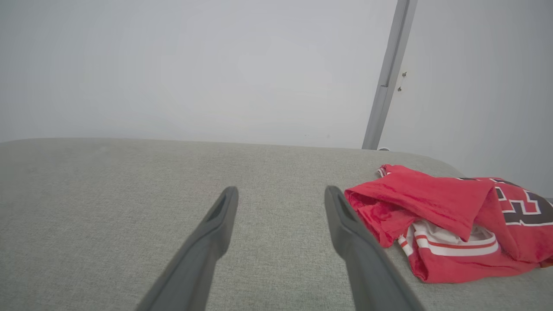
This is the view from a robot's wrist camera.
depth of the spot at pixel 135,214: 10 inches
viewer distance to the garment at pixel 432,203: 9 inches
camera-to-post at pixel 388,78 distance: 22 inches
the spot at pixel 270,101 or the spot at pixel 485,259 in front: The spot at pixel 485,259
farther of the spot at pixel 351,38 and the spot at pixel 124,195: The spot at pixel 351,38
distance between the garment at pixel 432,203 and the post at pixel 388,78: 17 inches
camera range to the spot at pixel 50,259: 8 inches
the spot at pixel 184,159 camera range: 15 inches
